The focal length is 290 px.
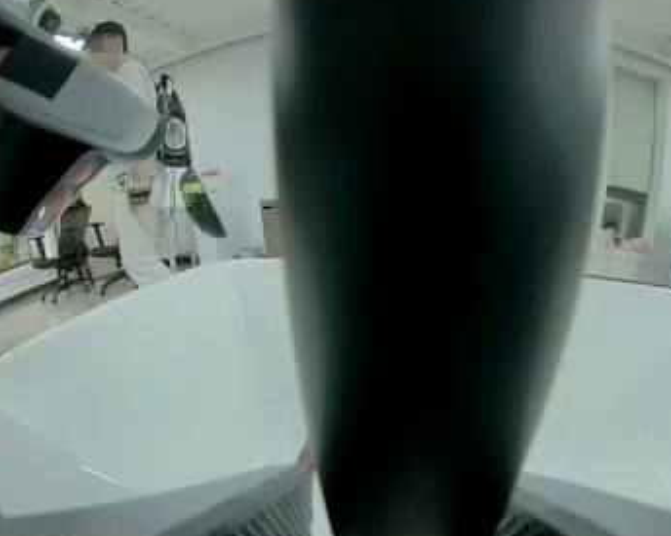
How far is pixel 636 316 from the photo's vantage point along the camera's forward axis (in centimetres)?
41.6

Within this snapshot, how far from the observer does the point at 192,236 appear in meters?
3.721

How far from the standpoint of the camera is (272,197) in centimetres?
342.9

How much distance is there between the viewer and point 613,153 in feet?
7.497

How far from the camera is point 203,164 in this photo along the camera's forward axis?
3515 millimetres

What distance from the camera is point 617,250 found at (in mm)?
2380

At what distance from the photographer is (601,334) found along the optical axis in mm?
440

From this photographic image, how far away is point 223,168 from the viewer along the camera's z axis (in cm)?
346.5

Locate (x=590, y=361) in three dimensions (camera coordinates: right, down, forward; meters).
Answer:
(0.528, 0.182, 0.448)

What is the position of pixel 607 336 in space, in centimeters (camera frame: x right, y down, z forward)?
(55.8, 12.4, 43.6)

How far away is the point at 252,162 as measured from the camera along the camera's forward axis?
132.74 inches
